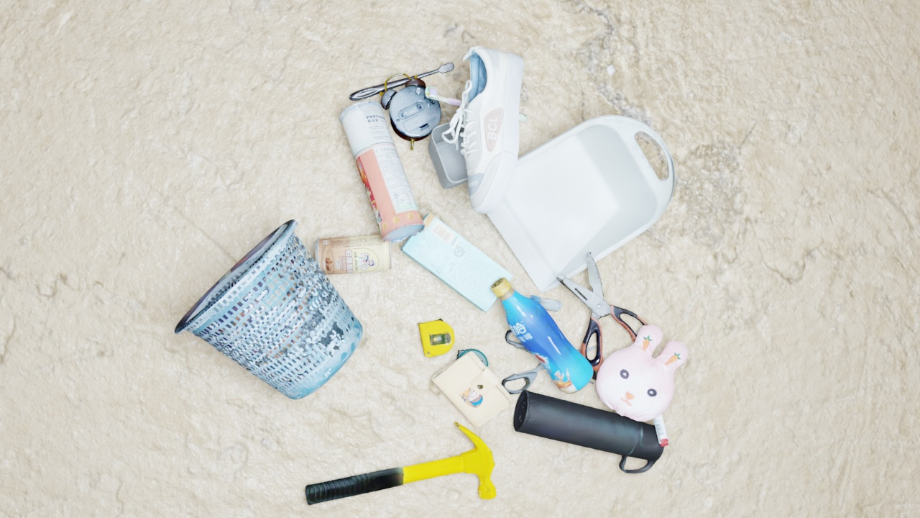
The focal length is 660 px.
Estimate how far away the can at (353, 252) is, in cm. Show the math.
Opposite edges: (315, 257), (389, 252)
Physical size parallel to the image plane ~ 11.8 cm
Size in the image = sqrt((389 - 315)**2 + (257 - 252)**2) = 74 px
Distance = focal length * physical size / size in the image = 660 * 11.8 / 74 = 105.2 cm
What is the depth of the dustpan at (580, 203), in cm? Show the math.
Opposite edges: (505, 242), (666, 146)
Physical size parallel to the image plane ~ 29.5 cm
Size in the image = sqrt((666 - 505)**2 + (242 - 146)**2) = 187 px
Distance = focal length * physical size / size in the image = 660 * 29.5 / 187 = 104.1 cm
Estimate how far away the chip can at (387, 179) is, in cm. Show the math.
Opposite edges: (356, 102), (406, 238)
Physical size parallel to the image plane ~ 22.4 cm
Size in the image = sqrt((406 - 356)**2 + (238 - 102)**2) = 145 px
Distance = focal length * physical size / size in the image = 660 * 22.4 / 145 = 102.0 cm
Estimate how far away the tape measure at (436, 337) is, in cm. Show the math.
Opposite edges: (433, 320), (441, 355)
Physical size parallel to the image plane ~ 5.8 cm
Size in the image = sqrt((441 - 433)**2 + (355 - 320)**2) = 36 px
Distance = focal length * physical size / size in the image = 660 * 5.8 / 36 = 106.3 cm
